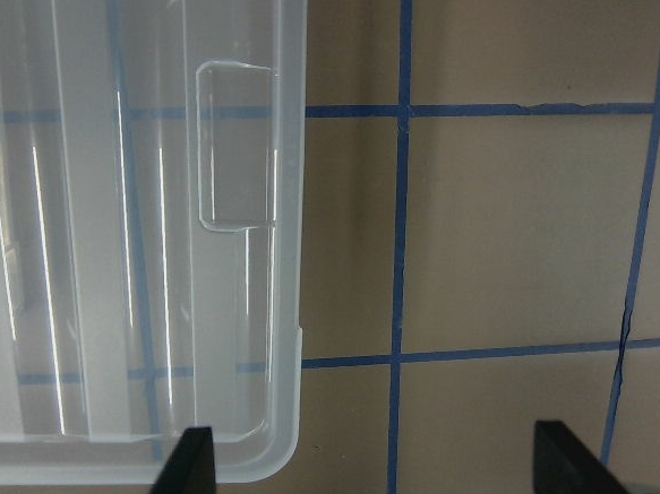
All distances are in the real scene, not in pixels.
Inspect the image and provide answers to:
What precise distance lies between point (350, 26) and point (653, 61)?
0.277 metres

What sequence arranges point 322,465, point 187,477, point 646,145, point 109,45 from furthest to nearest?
1. point 322,465
2. point 646,145
3. point 109,45
4. point 187,477

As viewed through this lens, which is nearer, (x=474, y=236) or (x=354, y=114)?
(x=354, y=114)

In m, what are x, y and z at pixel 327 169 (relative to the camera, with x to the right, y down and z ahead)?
(-0.002, -0.069, 0.464)

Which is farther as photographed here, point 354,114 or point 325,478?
point 325,478

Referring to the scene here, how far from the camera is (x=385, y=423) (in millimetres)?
540

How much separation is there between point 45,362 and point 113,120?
0.763 ft

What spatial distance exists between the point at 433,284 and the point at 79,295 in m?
0.326

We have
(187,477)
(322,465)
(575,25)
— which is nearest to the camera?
(187,477)

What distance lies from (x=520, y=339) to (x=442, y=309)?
0.091 meters

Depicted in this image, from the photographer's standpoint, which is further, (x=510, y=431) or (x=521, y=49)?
(x=510, y=431)

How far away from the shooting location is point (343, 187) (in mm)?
469

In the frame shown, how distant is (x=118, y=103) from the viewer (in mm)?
432

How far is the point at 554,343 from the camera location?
0.533 metres

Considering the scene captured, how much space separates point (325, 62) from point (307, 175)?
97 mm

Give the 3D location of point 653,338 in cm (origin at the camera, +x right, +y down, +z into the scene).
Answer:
(34.0, 9.6, 54.4)

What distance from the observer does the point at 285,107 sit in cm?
26.5

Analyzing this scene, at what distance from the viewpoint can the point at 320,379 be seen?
1.705 feet

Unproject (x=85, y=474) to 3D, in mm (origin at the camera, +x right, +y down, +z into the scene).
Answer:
(-154, 143, 331)

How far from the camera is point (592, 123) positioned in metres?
0.474

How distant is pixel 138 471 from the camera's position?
33.1 cm

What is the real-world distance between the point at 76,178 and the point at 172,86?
0.372 feet

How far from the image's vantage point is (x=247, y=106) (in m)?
0.443
